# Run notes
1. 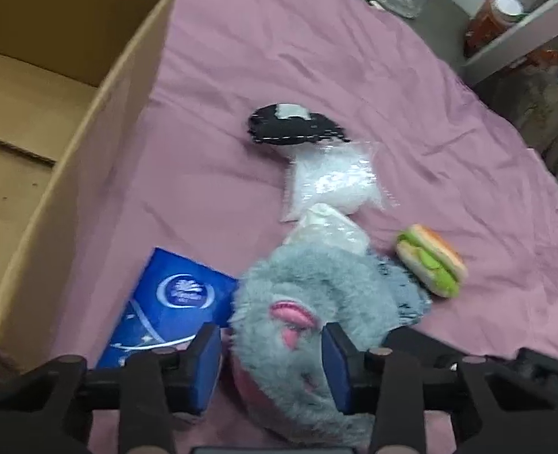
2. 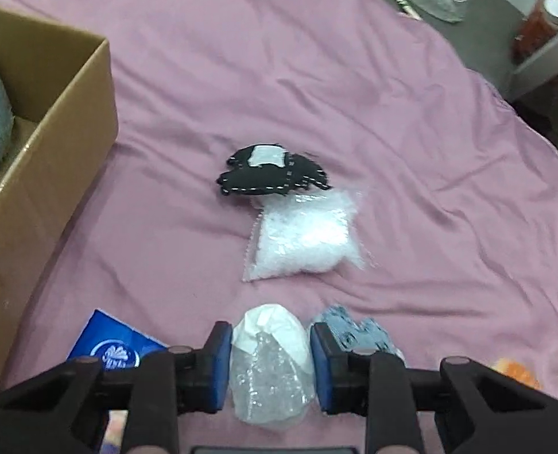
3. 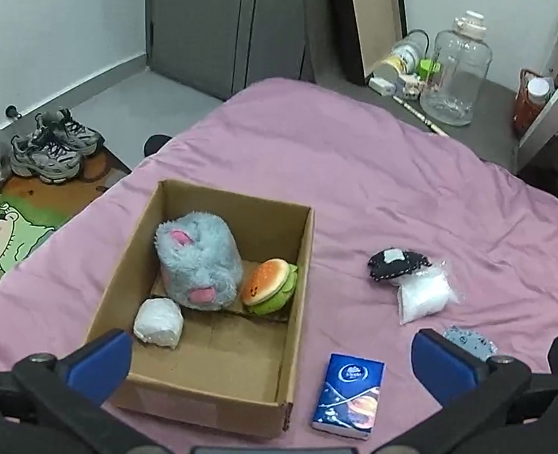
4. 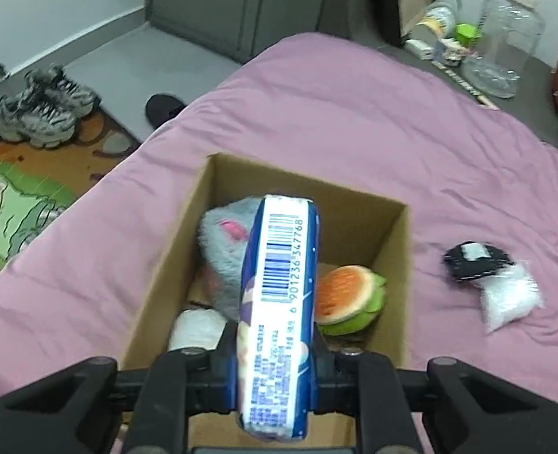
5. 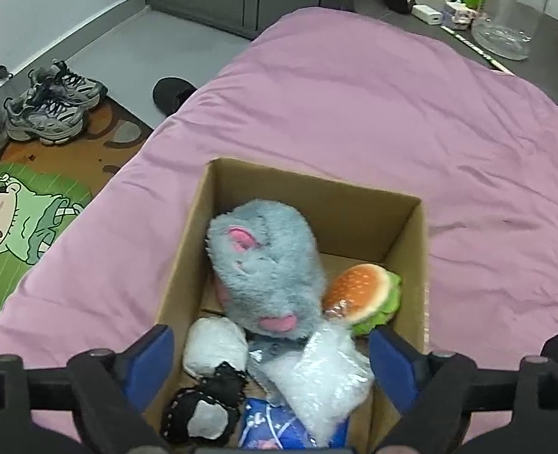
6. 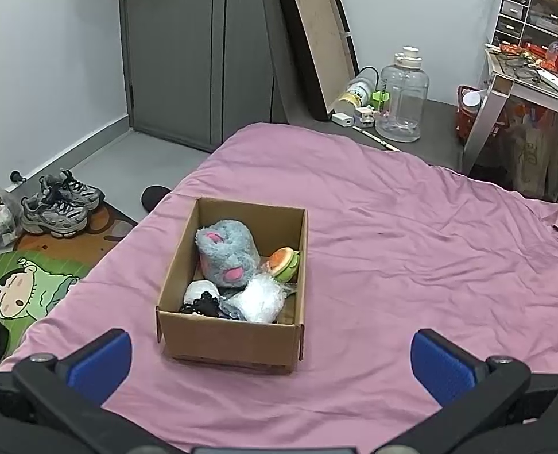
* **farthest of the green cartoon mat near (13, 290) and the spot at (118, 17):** spot at (118, 17)
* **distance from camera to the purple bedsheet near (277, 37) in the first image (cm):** 37.3
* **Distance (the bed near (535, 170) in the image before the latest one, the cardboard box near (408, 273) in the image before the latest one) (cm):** 28.9
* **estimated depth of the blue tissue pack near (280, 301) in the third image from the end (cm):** 11.5
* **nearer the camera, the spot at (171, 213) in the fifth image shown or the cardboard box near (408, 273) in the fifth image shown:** cardboard box near (408, 273) in the fifth image shown
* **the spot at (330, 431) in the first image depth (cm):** 16.0
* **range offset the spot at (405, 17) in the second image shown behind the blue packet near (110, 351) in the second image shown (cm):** 26.1
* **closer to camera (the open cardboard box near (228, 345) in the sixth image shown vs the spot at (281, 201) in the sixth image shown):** open cardboard box near (228, 345) in the sixth image shown
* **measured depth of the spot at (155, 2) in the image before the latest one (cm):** 144.8
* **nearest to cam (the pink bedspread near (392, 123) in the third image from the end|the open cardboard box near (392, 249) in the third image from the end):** open cardboard box
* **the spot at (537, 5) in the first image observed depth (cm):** 71.1
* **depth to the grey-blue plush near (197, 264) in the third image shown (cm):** 37.5
